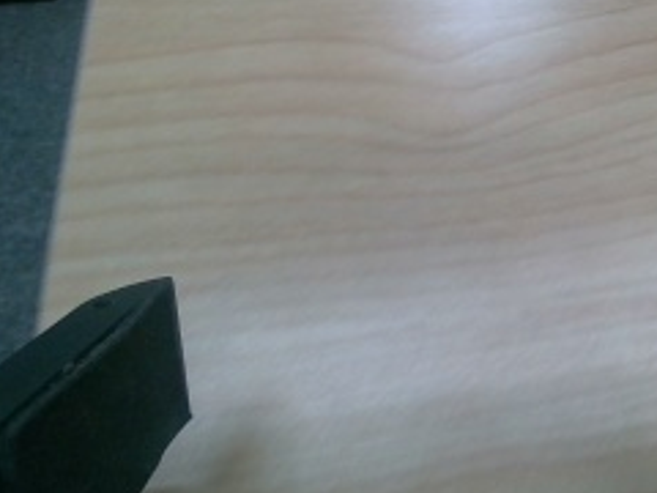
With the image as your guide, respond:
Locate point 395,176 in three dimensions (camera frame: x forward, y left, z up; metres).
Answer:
(0.137, -0.016, 0.016)

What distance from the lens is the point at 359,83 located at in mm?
153

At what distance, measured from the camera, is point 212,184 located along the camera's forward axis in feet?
0.46

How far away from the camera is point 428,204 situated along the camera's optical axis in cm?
13.3

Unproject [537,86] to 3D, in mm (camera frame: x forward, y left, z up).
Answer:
(148, -54, 41)

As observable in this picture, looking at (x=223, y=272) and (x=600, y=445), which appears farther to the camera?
(x=223, y=272)

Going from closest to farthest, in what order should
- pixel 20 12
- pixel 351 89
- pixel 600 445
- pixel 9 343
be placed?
pixel 600 445 < pixel 351 89 < pixel 9 343 < pixel 20 12

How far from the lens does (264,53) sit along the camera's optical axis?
0.530 ft

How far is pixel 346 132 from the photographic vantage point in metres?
0.14

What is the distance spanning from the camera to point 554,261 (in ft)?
0.40

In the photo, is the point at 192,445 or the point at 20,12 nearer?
the point at 192,445

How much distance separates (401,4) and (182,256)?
93 millimetres

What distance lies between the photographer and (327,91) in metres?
0.15

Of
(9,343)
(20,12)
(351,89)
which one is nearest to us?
(351,89)

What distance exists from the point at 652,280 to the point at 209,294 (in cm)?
9.3

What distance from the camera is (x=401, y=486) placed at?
10.4 centimetres

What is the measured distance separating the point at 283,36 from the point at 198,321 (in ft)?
0.27

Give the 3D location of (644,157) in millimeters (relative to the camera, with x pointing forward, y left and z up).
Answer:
(133, -76, 21)

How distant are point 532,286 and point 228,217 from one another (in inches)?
2.67

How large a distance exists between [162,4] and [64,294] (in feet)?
0.29

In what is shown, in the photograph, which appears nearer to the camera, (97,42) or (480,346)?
(480,346)

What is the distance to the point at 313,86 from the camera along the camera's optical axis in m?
0.15

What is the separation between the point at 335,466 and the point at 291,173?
6.6cm
